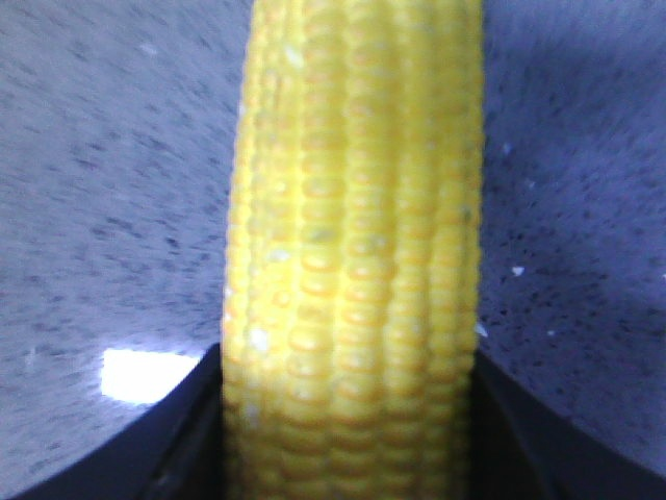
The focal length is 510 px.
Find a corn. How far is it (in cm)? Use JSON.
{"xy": [350, 315], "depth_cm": 8.0}
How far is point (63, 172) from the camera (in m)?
0.190
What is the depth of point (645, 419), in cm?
16.9
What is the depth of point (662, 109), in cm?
17.1
